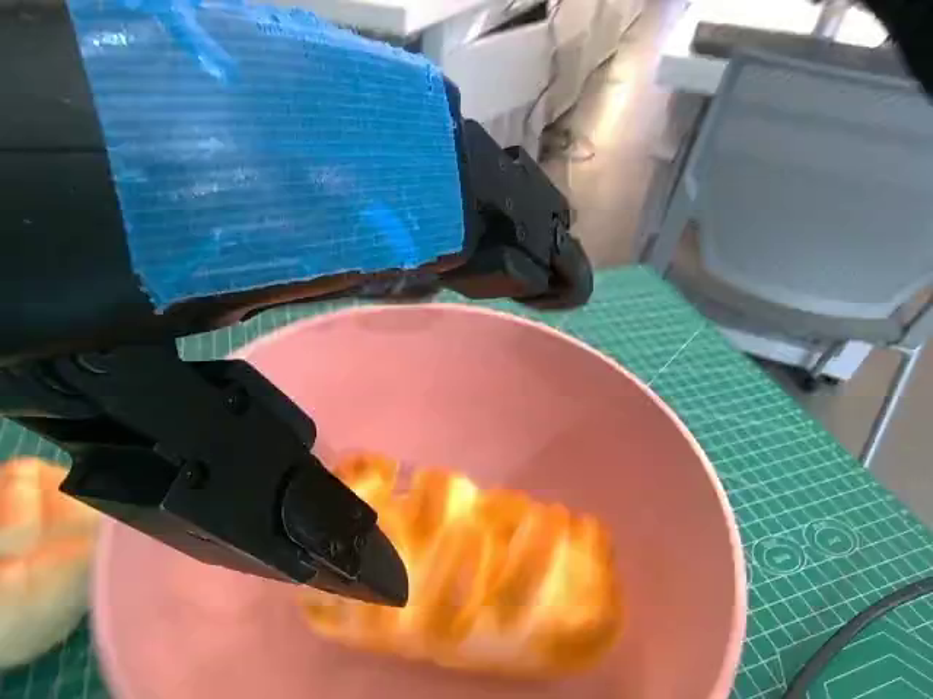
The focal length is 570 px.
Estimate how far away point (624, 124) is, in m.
2.347
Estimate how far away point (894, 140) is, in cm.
75.3
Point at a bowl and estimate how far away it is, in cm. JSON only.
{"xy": [487, 393], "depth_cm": 27.4}
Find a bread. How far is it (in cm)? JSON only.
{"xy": [47, 527], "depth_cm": 22.1}
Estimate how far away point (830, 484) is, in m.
0.328
